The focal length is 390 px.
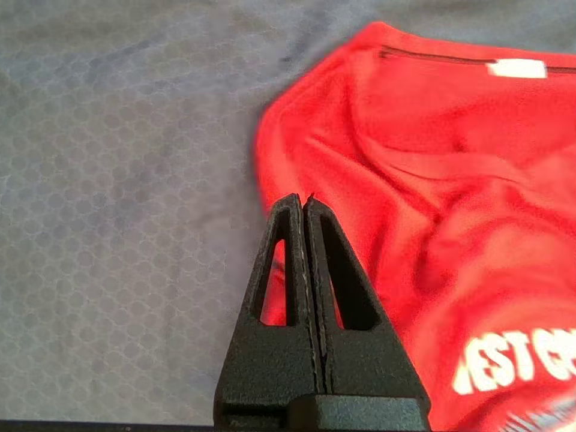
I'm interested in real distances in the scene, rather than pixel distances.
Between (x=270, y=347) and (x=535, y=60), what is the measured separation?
234 mm

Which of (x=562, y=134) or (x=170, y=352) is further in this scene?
(x=562, y=134)

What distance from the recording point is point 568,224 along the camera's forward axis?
0.767 ft

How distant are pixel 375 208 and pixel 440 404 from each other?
4.24 inches

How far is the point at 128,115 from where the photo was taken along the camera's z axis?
0.171 meters

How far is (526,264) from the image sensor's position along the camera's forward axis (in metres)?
0.224

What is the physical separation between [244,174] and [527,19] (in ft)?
0.650

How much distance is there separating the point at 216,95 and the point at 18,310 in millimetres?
130

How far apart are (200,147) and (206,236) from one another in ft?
0.136

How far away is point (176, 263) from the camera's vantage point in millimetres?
172

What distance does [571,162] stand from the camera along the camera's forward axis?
23.5 centimetres

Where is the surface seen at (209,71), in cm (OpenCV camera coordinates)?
(-3.8, -6.8, 18.1)

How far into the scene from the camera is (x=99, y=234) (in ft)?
0.544

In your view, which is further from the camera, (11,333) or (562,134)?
(562,134)

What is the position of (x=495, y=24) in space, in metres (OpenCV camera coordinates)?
(0.119, -0.110, 0.229)

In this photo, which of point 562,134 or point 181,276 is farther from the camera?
point 562,134

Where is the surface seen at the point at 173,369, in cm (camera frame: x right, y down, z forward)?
(-5.2, 6.9, 17.0)

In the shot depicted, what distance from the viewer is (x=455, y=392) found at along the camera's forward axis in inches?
7.97

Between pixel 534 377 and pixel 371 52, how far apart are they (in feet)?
0.637

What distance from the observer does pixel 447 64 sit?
213 millimetres

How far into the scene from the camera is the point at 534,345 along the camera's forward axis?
0.719ft
